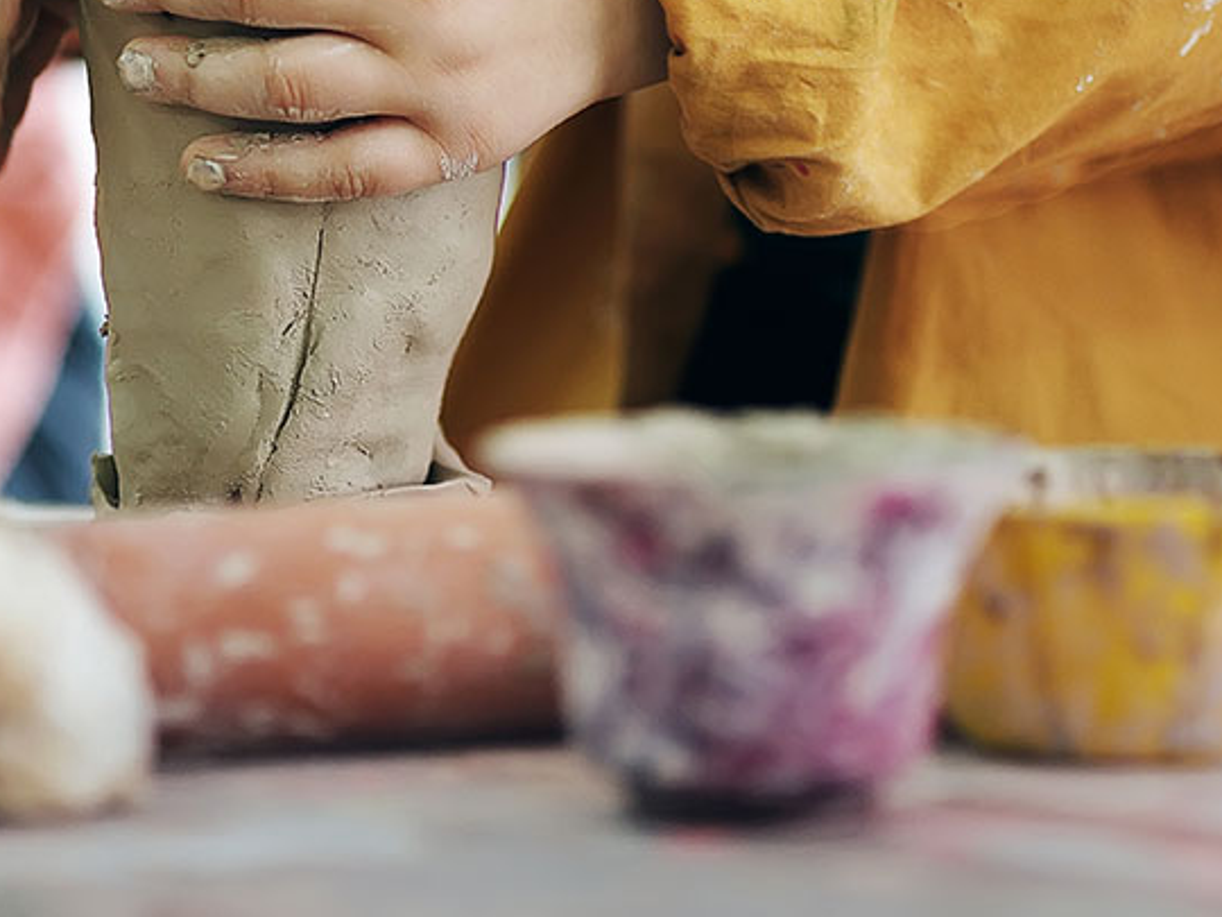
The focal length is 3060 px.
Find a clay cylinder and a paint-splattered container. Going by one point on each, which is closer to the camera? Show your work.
Clay cylinder: pixel (265, 311), depth ≈ 80.5 cm
Paint-splattered container: pixel (756, 592), depth ≈ 56.5 cm
Depths: 56.5 < 80.5
Closer to the camera: paint-splattered container
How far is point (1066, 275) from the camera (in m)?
0.924
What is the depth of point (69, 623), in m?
0.590
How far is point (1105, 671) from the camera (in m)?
0.619
